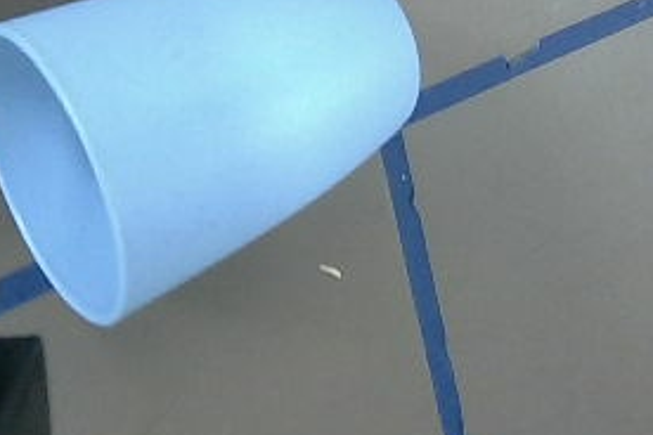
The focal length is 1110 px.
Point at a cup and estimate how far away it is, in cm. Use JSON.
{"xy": [166, 117], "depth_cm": 25.2}
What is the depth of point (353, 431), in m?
0.385
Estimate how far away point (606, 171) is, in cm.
43.0
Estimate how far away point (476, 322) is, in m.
0.406
